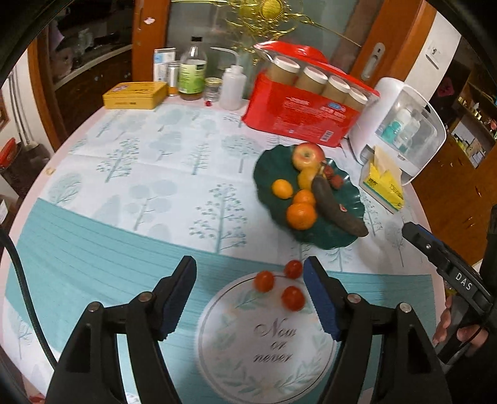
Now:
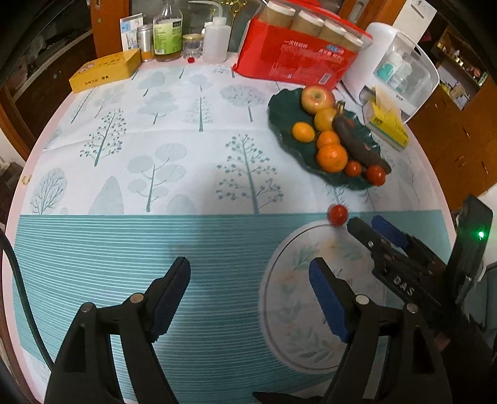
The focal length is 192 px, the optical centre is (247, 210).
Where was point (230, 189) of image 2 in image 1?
[201, 229]
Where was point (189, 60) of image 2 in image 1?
[207, 103]
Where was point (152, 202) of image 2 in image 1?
[139, 224]
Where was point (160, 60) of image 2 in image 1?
[182, 97]
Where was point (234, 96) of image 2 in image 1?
[232, 146]
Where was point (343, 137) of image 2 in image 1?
[318, 197]
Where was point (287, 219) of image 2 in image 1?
[243, 264]
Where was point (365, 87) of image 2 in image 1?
[367, 146]
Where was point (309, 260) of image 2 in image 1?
[254, 302]
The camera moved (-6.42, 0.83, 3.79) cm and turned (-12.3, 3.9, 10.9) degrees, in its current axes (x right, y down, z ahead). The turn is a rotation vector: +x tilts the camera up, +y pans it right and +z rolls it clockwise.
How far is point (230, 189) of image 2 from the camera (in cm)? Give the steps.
Same point in image 1: (201, 229)
Lens distortion: small
Without the rotation = (201, 229) rotated by (12.3, -3.9, -10.9) degrees = (188, 198)
Parallax in x = 188 - 230 = -42 px
Pixels from centre = 188 - 247 = -59 px
Depth = (focal length × move right - pixels from centre × move ahead) / parallax = (192 × (-6.42) - (-59) × 3.79) / (-42) = (-1232.64 - (-223.61)) / (-42) = -1009.03 / (-42) = 24.0 cm
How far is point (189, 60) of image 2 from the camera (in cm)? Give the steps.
Same point in image 1: (207, 103)
Lens distortion: too large to triangulate
Depth by eye ≈ 34.5 cm
